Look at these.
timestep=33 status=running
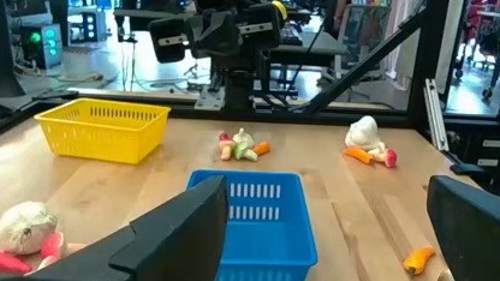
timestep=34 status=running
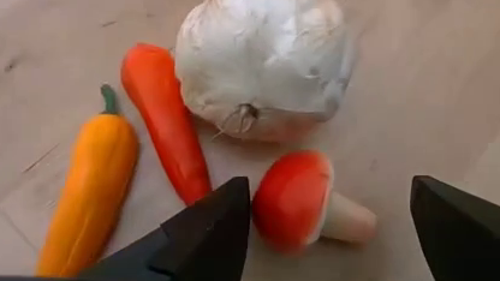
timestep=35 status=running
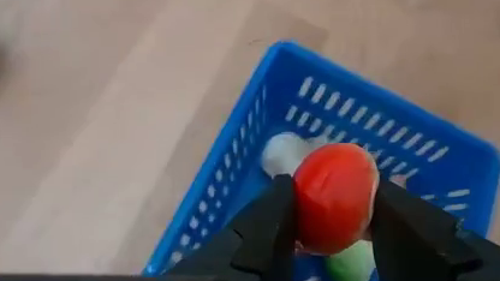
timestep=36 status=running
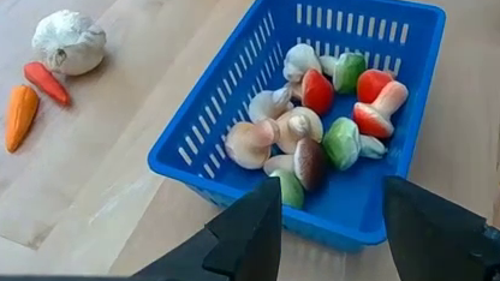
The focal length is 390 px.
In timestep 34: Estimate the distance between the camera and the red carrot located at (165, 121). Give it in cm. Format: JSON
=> {"answer_cm": 10.8}
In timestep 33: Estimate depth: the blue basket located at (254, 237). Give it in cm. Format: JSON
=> {"answer_cm": 40.7}
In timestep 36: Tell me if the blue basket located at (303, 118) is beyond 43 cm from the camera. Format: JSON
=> {"answer": false}
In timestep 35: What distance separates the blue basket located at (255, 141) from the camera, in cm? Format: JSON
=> {"answer_cm": 18.6}
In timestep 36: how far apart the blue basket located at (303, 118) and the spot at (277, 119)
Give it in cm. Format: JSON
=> {"answer_cm": 2.3}
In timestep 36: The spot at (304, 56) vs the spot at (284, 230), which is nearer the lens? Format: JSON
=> {"answer": "spot at (284, 230)"}
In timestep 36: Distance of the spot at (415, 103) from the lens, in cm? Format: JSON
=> {"answer_cm": 18.2}
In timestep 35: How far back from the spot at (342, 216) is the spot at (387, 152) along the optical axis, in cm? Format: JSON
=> {"answer_cm": 10.2}
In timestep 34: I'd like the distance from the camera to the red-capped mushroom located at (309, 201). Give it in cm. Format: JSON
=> {"answer_cm": 9.6}
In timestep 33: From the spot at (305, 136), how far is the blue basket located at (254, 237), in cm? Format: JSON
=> {"answer_cm": 32.4}
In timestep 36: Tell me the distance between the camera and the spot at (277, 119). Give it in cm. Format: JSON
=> {"answer_cm": 23.7}
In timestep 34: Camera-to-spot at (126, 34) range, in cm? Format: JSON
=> {"answer_cm": 12.5}
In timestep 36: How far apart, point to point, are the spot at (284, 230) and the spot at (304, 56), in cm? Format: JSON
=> {"answer_cm": 11.2}
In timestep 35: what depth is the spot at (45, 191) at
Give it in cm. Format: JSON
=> {"answer_cm": 19.2}
